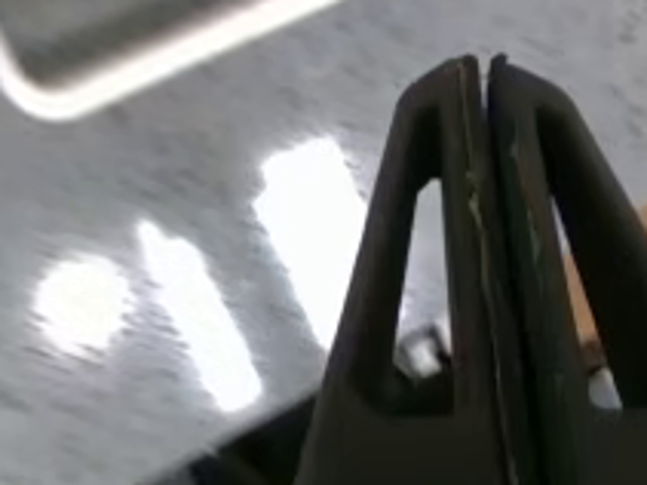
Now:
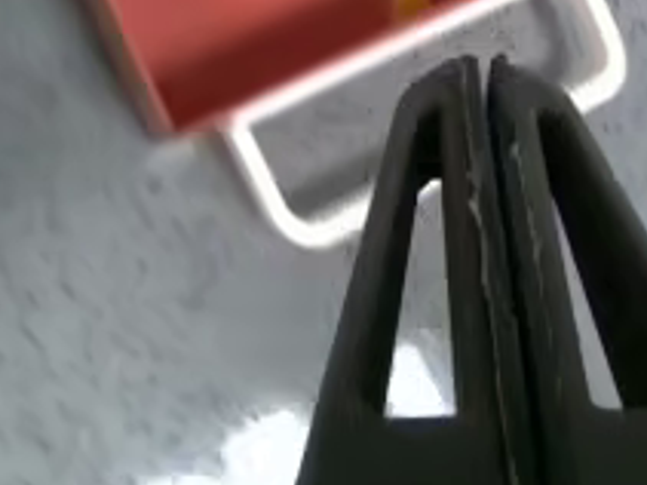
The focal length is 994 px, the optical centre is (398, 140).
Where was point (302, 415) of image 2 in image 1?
[56, 298]
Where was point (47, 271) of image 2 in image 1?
out of view
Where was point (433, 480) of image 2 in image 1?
on the gripper
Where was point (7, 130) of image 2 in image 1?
out of view
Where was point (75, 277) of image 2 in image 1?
out of view
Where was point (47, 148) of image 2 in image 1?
out of view
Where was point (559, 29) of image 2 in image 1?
out of view
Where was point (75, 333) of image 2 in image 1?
out of view
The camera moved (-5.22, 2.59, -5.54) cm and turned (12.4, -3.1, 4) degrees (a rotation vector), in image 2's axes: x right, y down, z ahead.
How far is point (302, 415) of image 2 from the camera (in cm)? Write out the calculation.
In image 1: (56, 298)
Lens distortion: small
Corrected for the turn = (56, 298) rotated by (-12.4, 3.1, -4) degrees = (116, 549)
Disparity in x = 116 − 302 = -186 px
Pixels from centre = 116 − 398 = -282 px
Depth = (focal length × move right − pixels from centre × move ahead) ÷ disparity = (994 × (-5.22) − (-282) × (-5.54)) ÷ (-186) = (-5188.68 − 1562.28) ÷ (-186) = -6750.96 ÷ (-186) = 36.3 cm
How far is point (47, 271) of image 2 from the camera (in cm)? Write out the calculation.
In image 1: out of view, so can't triangulate
Depth by eye ≈ 33.7 cm
